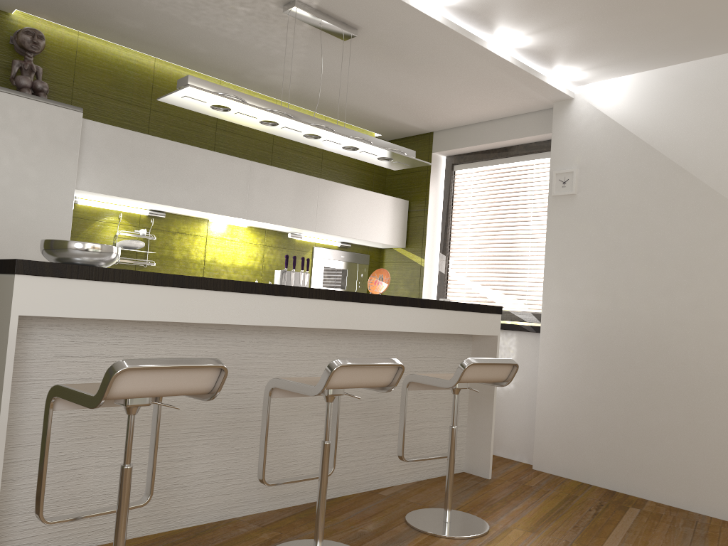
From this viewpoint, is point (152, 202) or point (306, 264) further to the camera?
point (306, 264)

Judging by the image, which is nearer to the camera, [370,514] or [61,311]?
[61,311]

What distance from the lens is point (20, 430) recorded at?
239 cm

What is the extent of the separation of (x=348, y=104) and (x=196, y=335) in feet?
9.06

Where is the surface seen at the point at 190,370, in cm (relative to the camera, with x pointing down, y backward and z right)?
(30, -197, -54)

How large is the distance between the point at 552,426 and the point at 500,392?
0.55 m

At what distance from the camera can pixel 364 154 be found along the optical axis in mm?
3839

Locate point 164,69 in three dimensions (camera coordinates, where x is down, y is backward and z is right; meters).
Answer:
(-1.45, -4.47, -1.42)

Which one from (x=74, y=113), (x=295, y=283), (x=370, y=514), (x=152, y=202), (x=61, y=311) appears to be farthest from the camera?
(x=295, y=283)

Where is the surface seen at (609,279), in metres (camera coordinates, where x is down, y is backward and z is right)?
(0.05, -4.22, 1.64)

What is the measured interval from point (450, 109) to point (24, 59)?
297cm

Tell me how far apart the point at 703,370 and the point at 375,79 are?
2827mm

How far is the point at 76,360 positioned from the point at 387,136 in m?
3.97

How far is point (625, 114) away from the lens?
424 centimetres

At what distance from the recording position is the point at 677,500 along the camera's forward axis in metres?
3.79

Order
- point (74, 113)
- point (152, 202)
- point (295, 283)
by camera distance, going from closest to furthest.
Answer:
point (74, 113) → point (152, 202) → point (295, 283)

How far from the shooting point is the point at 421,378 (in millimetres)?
3138

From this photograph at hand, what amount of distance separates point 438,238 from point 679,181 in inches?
86.4

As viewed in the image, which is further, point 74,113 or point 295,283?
point 295,283

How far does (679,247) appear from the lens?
154 inches

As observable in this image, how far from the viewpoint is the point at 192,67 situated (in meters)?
4.47

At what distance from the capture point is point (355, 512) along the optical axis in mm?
3259

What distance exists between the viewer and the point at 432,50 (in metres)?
3.89
